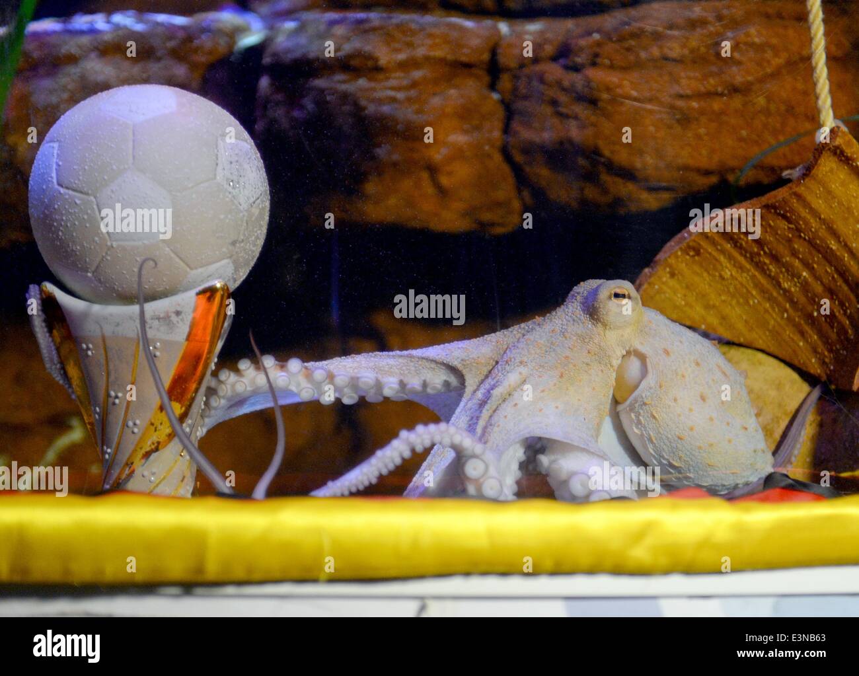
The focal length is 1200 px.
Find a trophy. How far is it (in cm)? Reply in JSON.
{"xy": [103, 246], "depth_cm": 73.3}
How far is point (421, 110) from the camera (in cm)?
96.9
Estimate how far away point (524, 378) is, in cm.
78.5
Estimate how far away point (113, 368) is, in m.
0.759
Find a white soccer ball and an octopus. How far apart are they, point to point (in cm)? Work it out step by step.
White soccer ball: at (148, 194), depth: about 72.8 cm
Octopus: at (541, 404), depth: about 77.4 cm
Difference in the image plane: about 27.5 cm
Depth difference = 77.4 - 72.8 = 4.6 cm
Total distance = sqrt(difference in the image plane^2 + depth difference^2) = sqrt(27.5^2 + 4.6^2) = 27.9 cm
